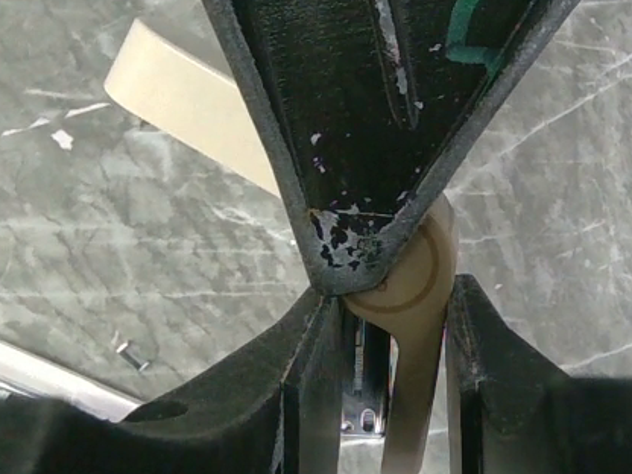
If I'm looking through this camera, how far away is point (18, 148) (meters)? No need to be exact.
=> Approx. 0.29 metres.
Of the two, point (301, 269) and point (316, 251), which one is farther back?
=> Point (301, 269).
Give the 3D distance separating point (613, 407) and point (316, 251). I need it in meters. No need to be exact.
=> Approx. 0.09 metres.
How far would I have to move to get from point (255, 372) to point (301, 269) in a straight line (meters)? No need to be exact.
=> Approx. 0.23 metres.
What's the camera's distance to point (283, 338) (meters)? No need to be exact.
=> Approx. 0.10 metres.
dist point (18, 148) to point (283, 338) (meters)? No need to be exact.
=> Approx. 0.22 metres.
